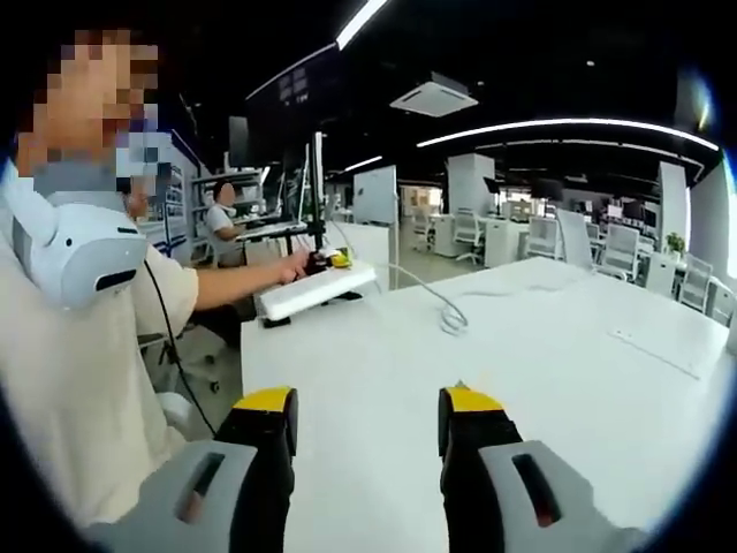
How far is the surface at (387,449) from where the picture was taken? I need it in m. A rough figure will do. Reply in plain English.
In this image, the depth of the surface at (387,449) is roughly 0.18 m.
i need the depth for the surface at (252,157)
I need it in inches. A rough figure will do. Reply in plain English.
Relative to the camera, the surface at (252,157) sits at a depth of 45 in.
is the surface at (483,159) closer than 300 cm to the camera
No
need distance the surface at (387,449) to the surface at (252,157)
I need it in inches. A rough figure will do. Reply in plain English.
The vector from the surface at (387,449) to the surface at (252,157) has a length of 57 in.
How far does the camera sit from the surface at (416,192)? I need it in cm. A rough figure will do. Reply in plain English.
The camera is separated from the surface at (416,192) by 541 cm.
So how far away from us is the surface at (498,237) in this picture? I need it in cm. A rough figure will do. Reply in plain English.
In this image, the depth of the surface at (498,237) is roughly 318 cm.
